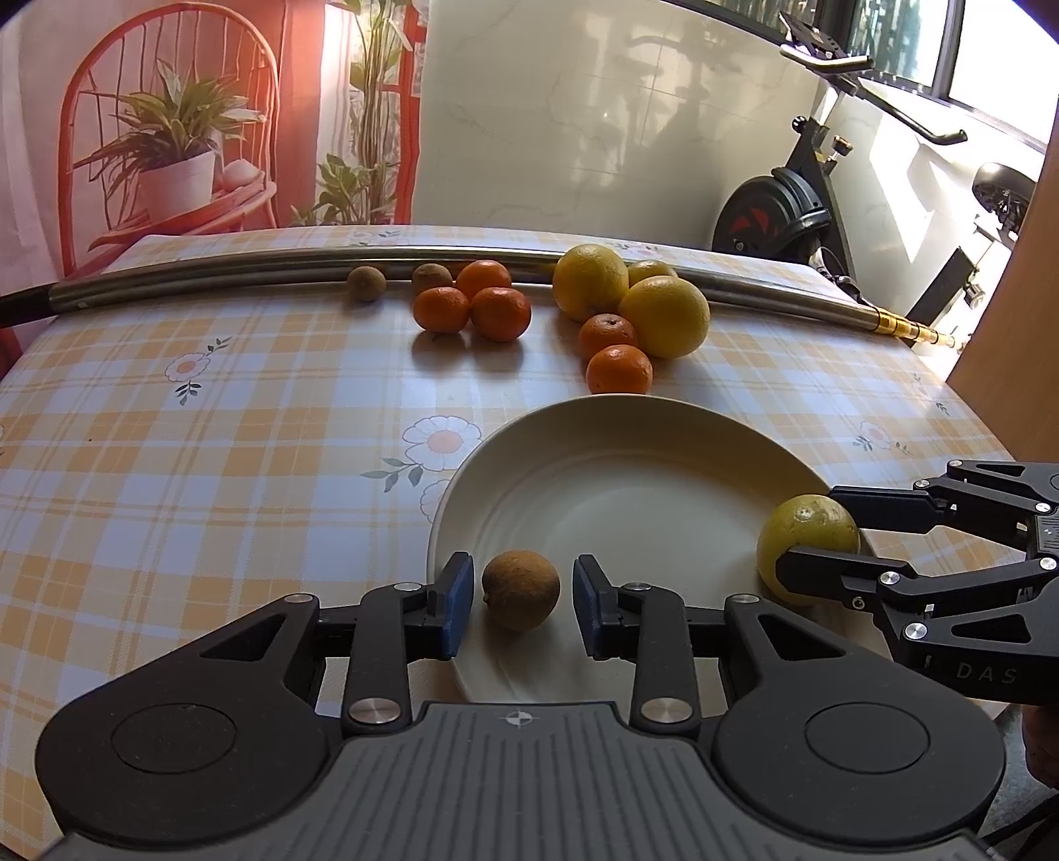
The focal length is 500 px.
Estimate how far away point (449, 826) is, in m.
0.041
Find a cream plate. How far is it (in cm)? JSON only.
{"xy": [663, 489], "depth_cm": 23.0}
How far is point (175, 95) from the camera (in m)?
0.419
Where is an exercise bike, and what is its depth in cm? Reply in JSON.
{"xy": [781, 216], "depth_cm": 107.5}
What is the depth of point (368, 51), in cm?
72.5
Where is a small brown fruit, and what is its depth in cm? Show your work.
Pixel: (520, 581)
Edge pixels: (483, 591), (559, 591)
Size in the image = 559 - 483 = 76 px
Actual size ~ 2.4 cm
Depth = focal length * actual size / size in the image = 500 * 2.4 / 76 = 15.8 cm
